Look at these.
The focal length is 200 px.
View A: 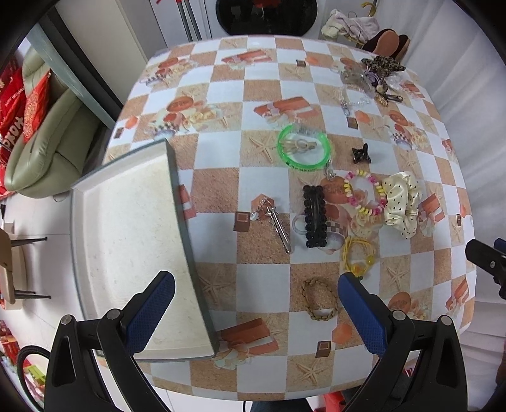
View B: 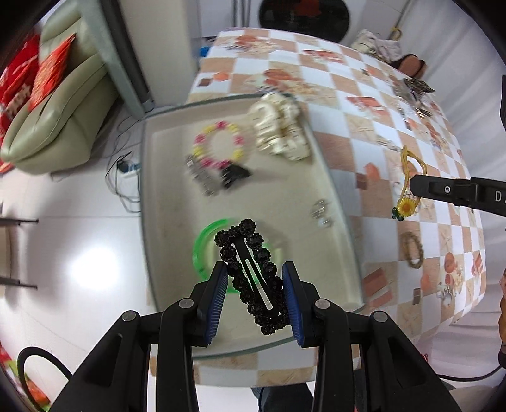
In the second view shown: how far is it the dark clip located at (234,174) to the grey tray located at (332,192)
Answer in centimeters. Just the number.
11.3

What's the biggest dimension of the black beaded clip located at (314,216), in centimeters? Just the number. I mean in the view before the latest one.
8.1

